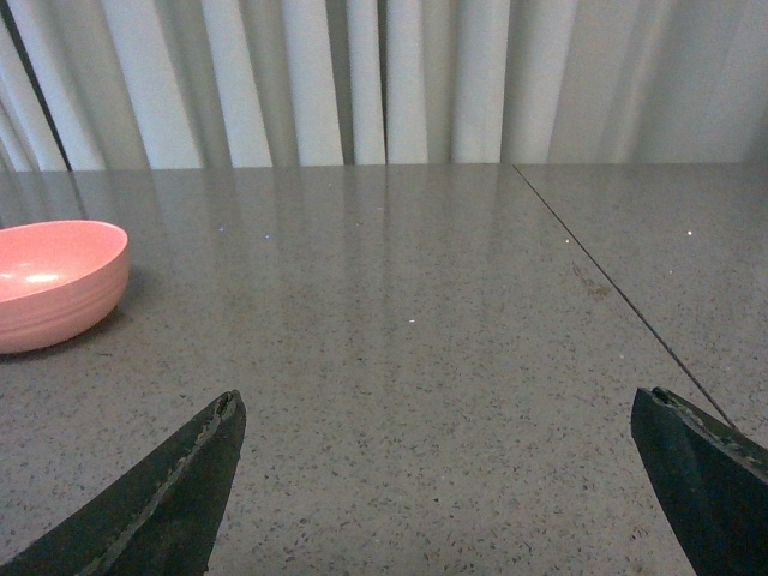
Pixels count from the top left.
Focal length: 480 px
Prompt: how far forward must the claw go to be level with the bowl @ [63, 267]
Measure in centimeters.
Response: 26.7 centimeters

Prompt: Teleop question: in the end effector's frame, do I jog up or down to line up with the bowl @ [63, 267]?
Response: down

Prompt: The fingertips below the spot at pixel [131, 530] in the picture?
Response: no

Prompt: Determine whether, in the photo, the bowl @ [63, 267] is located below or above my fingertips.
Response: above

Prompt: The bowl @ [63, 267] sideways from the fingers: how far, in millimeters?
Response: 271 millimeters left

